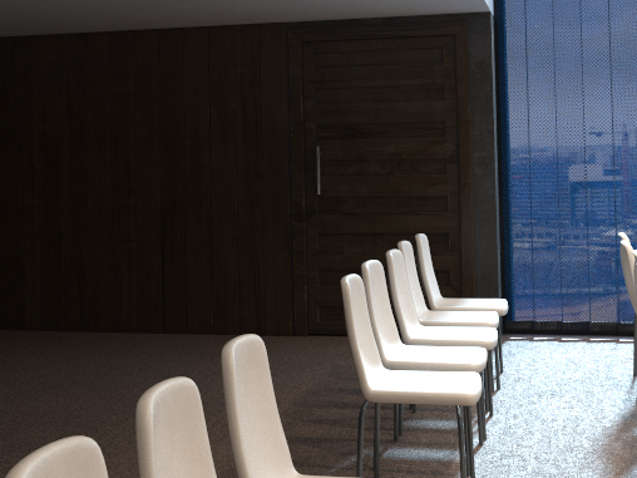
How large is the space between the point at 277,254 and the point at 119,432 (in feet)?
10.2

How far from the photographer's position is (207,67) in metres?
8.68

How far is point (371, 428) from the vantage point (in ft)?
19.0

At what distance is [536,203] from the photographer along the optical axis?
8.43 meters

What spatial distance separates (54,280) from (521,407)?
4.42m

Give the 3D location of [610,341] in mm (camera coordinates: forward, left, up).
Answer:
(8246, -2126, -736)

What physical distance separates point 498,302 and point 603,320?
177 cm

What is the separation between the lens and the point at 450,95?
27.3ft

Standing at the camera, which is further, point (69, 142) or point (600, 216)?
point (69, 142)

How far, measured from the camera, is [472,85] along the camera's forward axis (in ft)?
27.1

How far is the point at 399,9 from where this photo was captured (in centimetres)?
794

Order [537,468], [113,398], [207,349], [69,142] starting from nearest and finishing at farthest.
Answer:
[537,468] → [113,398] → [207,349] → [69,142]

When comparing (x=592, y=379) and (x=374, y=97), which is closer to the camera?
(x=592, y=379)

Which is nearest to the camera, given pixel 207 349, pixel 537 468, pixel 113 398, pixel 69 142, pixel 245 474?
pixel 245 474

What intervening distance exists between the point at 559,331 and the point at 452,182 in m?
1.42

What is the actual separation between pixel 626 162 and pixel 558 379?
212 centimetres

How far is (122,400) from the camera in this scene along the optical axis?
256 inches

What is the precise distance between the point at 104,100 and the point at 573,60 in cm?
374

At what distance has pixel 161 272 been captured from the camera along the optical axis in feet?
29.2

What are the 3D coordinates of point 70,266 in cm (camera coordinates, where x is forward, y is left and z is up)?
(907, 204, -22)

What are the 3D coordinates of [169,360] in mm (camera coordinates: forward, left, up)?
(7754, 1036, -836)

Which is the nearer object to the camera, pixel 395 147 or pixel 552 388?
pixel 552 388

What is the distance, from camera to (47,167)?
29.7ft
